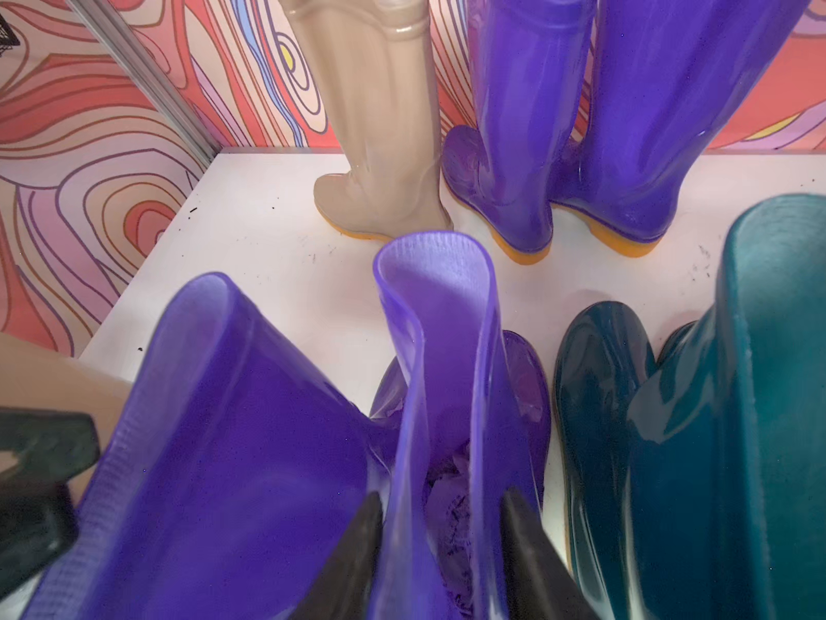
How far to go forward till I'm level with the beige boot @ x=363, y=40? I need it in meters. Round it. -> 0.27 meters
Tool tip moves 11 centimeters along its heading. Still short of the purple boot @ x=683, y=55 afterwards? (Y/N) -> Y
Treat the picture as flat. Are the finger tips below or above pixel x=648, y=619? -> Above
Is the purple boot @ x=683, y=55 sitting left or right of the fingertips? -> Right
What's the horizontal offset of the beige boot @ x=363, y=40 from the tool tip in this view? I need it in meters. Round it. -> Left: 0.07 meters
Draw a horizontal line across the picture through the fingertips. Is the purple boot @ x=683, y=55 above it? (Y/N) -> Y
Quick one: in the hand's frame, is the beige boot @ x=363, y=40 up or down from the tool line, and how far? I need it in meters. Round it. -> Up: 0.14 meters
